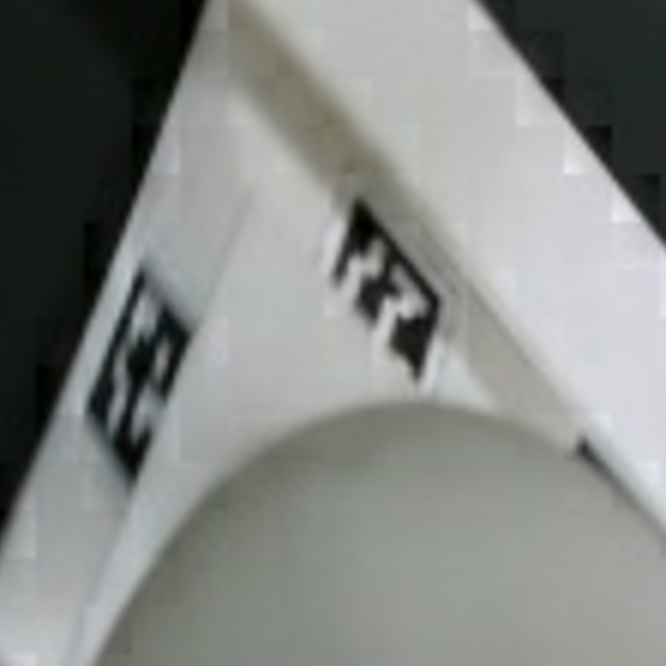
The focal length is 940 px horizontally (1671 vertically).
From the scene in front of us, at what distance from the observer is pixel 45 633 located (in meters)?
0.17

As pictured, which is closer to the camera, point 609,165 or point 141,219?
point 141,219

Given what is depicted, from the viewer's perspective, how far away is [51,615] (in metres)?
0.17

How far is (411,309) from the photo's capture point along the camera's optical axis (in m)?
0.17

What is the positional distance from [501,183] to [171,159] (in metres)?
0.06

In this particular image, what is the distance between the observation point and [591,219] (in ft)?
0.54

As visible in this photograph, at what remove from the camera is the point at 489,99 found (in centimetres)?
16.1

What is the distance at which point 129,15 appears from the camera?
183 millimetres

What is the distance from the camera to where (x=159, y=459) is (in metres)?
0.13

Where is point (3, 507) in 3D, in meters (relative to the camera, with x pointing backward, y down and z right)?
(-0.186, 0.019, -0.065)

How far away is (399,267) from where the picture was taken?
17.4cm

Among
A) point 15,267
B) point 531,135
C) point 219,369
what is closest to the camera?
point 219,369

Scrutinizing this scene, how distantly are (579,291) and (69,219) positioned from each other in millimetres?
96

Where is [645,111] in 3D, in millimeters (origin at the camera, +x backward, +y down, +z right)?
(-196, -25, 64)

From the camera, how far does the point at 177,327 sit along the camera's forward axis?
0.17 m

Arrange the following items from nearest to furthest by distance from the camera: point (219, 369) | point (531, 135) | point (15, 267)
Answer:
point (219, 369) < point (531, 135) < point (15, 267)

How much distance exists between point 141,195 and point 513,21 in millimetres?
76

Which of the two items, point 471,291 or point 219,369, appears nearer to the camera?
point 219,369

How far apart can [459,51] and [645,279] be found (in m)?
0.04

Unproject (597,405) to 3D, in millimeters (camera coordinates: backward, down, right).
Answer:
(-167, 7, 47)

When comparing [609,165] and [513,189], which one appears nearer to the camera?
[513,189]

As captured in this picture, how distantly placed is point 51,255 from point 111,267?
0.02m
